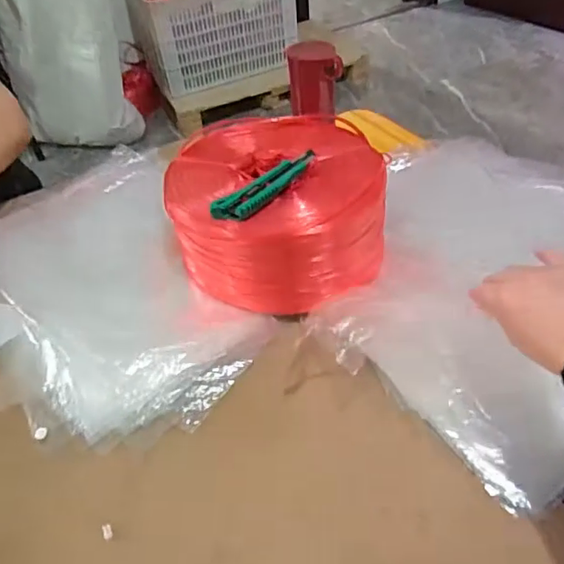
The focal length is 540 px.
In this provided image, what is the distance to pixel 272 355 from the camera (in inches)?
24.38

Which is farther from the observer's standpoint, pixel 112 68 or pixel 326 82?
pixel 112 68

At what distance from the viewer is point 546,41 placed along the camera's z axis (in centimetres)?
213.6

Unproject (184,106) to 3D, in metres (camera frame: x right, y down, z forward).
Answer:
(-0.387, -0.698, 2.168)

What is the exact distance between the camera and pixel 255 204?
1.973ft

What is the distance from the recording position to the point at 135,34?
86.32 inches

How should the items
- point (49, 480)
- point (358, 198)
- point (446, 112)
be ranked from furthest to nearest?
point (446, 112)
point (358, 198)
point (49, 480)

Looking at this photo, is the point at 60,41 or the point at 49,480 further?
the point at 60,41

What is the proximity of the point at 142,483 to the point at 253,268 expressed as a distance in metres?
0.271

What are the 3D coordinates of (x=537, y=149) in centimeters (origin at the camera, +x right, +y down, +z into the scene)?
(83.9, -43.6, 179.1)

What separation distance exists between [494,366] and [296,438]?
0.695 ft

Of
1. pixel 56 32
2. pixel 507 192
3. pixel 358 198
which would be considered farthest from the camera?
pixel 56 32

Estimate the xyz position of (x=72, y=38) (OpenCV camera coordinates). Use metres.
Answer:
(-0.690, -0.802, 1.796)

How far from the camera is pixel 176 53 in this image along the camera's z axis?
206.0 centimetres

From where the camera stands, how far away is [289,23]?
82.74 inches

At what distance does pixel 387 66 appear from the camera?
7.581ft

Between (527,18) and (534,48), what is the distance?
0.990 feet

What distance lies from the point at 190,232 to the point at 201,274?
73mm

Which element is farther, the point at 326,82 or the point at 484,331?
the point at 326,82

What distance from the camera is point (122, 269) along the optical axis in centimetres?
71.9

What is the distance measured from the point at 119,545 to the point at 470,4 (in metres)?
2.766

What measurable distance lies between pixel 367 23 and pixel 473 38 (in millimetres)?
549

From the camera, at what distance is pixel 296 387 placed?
1.949ft
